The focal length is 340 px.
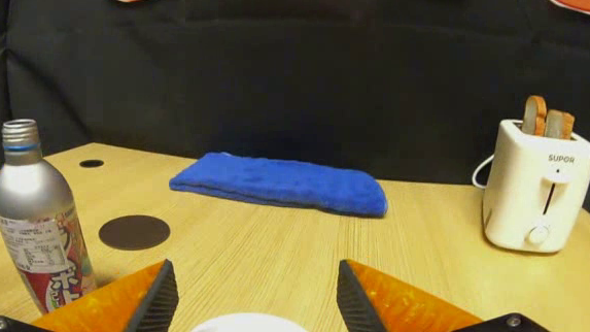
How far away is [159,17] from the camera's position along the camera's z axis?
507mm

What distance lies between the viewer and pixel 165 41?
527 mm

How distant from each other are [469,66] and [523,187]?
231 mm

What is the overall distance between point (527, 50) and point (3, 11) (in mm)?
1265

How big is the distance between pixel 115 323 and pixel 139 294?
2.5 cm

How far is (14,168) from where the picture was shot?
16.1cm

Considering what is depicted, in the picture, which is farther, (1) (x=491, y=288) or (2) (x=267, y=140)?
(2) (x=267, y=140)

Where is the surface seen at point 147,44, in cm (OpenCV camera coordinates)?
(-27.9, -26.0, 53.8)

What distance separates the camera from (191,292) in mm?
273

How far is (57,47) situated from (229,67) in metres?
0.50

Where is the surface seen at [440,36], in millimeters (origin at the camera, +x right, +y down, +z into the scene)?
(220, -204, 410)

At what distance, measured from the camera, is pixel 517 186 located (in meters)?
0.30

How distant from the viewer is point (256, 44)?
49.1 centimetres

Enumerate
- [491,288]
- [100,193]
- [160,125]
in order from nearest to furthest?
[491,288]
[100,193]
[160,125]

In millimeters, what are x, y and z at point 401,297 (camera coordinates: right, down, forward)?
(44, 61, 118)

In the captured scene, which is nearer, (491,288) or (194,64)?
(491,288)

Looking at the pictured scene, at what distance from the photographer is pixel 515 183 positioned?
0.30 metres

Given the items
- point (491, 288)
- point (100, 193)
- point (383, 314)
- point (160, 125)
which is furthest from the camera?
point (160, 125)

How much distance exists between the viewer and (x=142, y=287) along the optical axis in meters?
0.12

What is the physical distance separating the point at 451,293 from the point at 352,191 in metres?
0.23

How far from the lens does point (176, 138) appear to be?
0.62 m

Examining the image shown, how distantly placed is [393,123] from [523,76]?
0.769 feet

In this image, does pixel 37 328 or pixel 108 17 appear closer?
pixel 37 328
